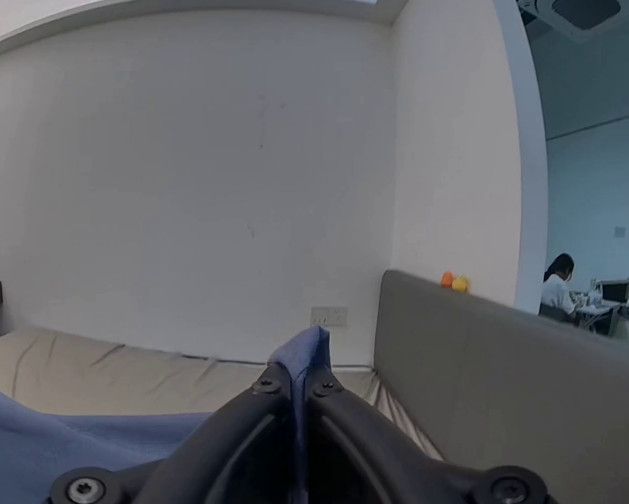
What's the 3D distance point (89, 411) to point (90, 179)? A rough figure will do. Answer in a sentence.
The real-world distance between point (89, 411) and point (90, 179) is approximately 4 ft.
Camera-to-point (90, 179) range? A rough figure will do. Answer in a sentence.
Relative to the camera, point (90, 179) sits at a depth of 4 ft.
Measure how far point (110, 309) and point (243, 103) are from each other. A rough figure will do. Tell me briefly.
The estimated distance from point (243, 103) to point (110, 309) is 4 ft.
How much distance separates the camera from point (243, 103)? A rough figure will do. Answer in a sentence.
From the look of it, point (243, 103) is 4 ft from the camera.
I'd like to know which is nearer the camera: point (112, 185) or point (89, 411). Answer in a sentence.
Out of point (112, 185) and point (89, 411), closest to the camera is point (89, 411).
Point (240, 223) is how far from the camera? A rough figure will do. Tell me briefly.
The depth at point (240, 223) is 4 ft.
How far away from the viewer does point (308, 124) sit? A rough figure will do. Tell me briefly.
Measured from the camera, point (308, 124) is 4 ft away.
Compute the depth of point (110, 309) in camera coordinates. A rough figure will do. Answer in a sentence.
Seen from the camera, point (110, 309) lies at a depth of 4 ft.
